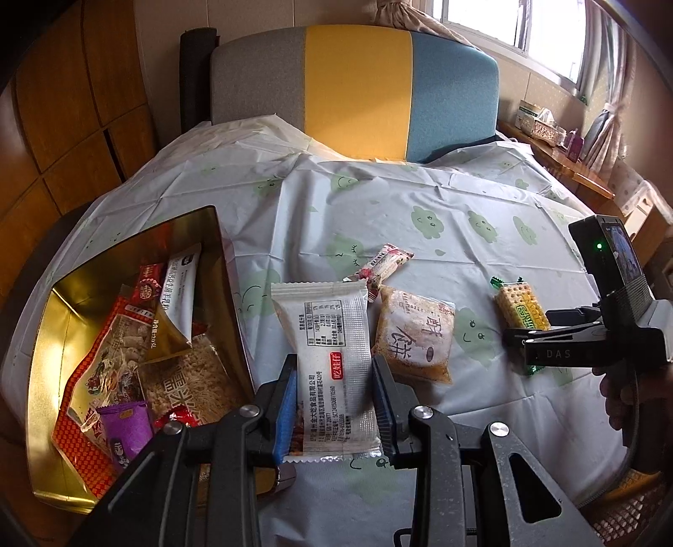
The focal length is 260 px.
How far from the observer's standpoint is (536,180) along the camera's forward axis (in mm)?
536

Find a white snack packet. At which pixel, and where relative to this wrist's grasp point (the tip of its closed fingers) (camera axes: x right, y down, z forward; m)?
[330,362], offset (-0.001, -0.004, -0.016)

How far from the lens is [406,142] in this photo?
2.600 ft

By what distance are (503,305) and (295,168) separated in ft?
1.088

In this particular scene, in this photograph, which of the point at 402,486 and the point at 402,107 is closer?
the point at 402,486

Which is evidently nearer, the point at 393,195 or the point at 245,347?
the point at 245,347

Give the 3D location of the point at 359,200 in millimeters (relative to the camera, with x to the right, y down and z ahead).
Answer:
(33, -123, 326)

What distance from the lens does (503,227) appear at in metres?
0.323

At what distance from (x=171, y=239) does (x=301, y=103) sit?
0.760 metres

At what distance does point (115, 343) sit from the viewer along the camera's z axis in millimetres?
183

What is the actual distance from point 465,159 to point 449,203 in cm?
61.7

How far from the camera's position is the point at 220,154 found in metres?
0.433

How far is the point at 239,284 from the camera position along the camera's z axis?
234mm

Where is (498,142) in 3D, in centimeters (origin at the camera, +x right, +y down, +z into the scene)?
(59.2, -54.7, 67.3)

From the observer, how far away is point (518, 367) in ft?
0.622

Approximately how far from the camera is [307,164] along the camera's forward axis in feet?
1.181

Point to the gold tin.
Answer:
(42, 379)

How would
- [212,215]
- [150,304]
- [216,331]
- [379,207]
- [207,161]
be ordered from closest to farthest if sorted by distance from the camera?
[216,331], [150,304], [212,215], [379,207], [207,161]

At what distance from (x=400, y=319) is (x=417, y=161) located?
0.865m
